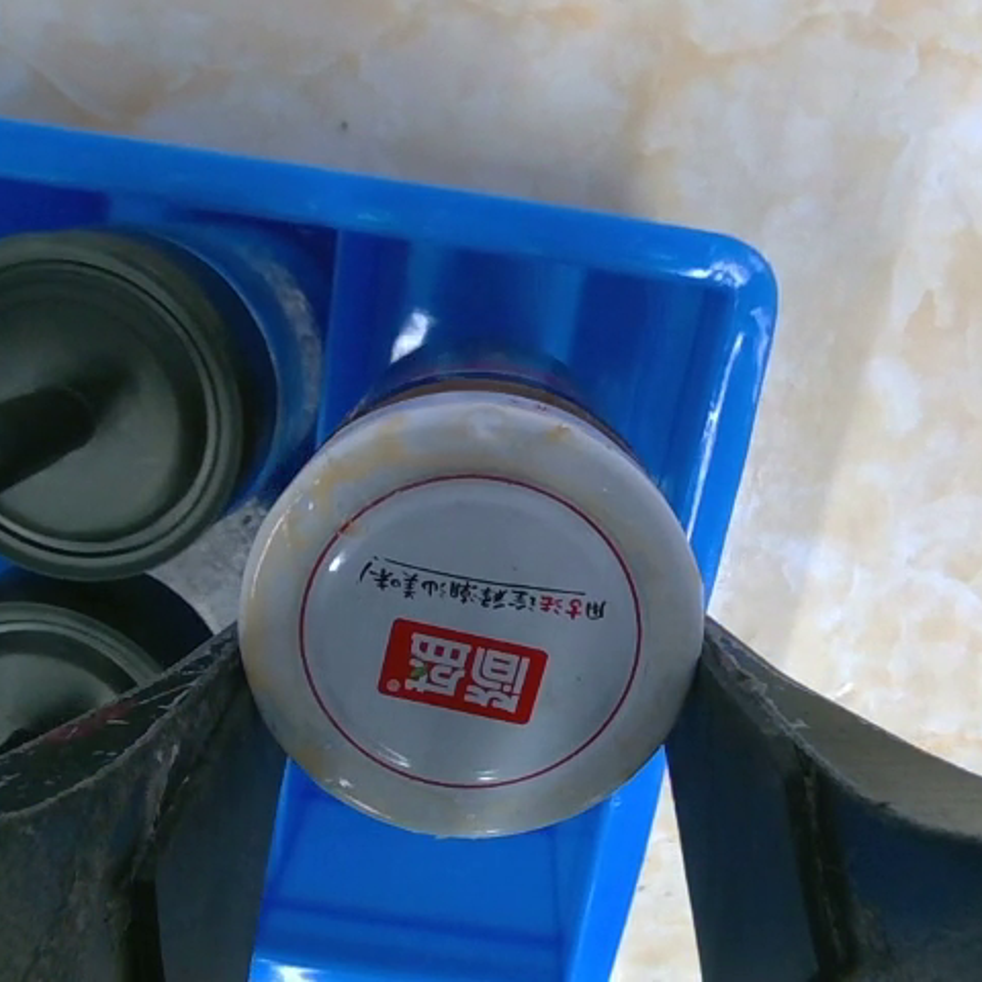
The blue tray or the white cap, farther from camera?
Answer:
The blue tray.
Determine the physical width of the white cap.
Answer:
6 cm.
